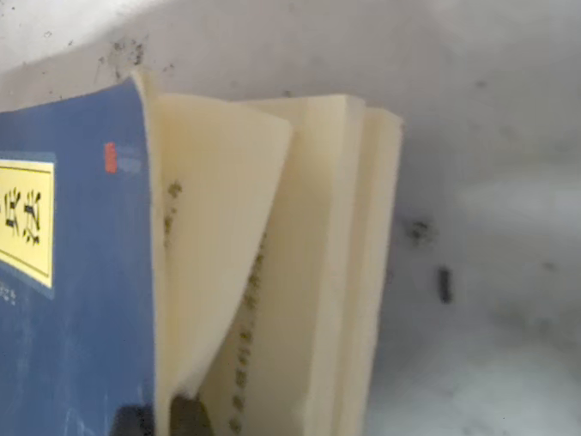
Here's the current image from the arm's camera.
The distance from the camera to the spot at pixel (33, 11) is 7.9 in.
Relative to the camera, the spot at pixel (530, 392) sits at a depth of 4.7 in.
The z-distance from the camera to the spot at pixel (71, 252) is 4.8 in.
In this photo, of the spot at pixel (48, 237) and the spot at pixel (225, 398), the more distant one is the spot at pixel (48, 237).
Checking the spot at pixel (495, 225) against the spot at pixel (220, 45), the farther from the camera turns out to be the spot at pixel (220, 45).
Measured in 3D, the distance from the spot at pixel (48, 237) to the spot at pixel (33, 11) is 4.3 in.
